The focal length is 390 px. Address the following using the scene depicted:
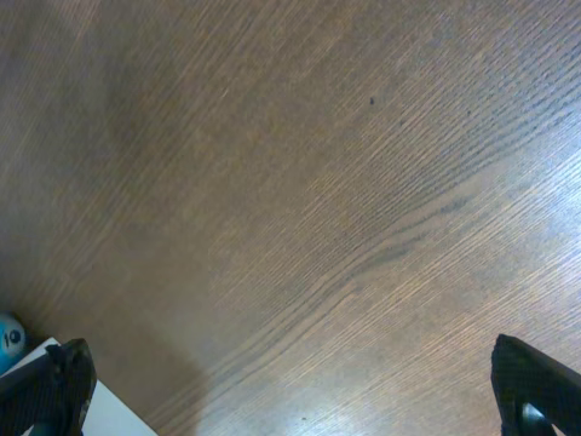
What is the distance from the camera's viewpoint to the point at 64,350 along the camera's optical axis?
0.276 ft

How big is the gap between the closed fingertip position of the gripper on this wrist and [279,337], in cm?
23.9

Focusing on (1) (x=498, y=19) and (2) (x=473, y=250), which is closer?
(1) (x=498, y=19)

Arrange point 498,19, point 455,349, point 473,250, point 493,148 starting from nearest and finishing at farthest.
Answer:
point 498,19
point 493,148
point 473,250
point 455,349

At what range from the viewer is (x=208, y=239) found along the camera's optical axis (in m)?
0.310

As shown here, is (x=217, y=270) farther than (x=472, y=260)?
Yes

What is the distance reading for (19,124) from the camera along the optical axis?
310 mm

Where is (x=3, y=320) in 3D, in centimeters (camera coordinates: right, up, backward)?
(-27.4, -9.7, -36.5)

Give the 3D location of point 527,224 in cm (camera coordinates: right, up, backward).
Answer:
(15.6, -0.4, -26.0)

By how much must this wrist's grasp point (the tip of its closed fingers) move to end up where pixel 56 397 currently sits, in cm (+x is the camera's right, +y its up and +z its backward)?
(-4.6, -0.3, 1.5)

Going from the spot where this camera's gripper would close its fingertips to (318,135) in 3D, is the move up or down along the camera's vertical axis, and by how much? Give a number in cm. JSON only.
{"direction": "up", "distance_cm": 9.1}

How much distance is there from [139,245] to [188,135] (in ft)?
0.343

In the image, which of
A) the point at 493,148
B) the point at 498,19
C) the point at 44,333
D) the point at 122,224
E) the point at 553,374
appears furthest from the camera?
the point at 44,333

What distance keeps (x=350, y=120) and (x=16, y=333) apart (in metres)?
0.367

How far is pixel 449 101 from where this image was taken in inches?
9.70

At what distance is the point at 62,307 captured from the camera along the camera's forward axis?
36.2cm

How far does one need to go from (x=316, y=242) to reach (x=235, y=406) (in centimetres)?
18.1

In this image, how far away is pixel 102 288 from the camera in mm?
346

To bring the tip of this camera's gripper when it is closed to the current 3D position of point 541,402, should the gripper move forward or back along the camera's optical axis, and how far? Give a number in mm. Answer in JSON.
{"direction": "back", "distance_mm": 18}

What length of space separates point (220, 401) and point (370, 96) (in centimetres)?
29.3

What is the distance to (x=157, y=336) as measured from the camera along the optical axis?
35.0 centimetres

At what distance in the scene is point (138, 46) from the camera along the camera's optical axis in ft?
0.894

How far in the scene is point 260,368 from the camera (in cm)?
33.9

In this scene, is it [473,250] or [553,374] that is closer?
[553,374]

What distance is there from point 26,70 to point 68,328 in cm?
23.2

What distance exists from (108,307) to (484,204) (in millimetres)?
320

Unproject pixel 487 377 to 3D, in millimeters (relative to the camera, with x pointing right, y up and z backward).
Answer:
(150, -121, -301)
